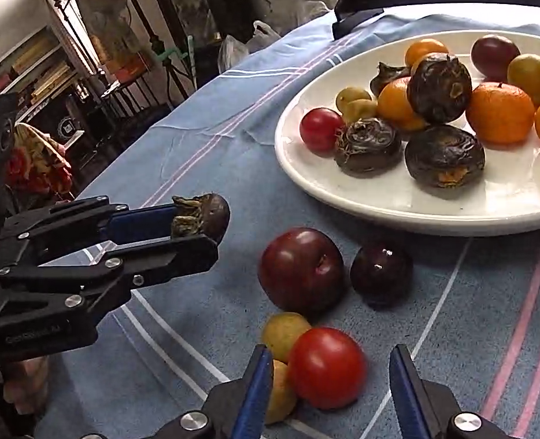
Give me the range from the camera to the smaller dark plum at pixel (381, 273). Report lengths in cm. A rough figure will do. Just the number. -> 14
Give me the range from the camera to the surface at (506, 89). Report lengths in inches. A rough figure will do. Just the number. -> 7
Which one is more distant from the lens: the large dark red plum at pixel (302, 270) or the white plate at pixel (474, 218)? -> large dark red plum
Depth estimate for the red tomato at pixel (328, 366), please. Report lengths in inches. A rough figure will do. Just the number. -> 5
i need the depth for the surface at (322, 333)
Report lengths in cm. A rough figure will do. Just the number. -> 13
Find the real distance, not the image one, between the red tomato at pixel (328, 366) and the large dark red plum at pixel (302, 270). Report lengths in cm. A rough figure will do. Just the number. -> 4
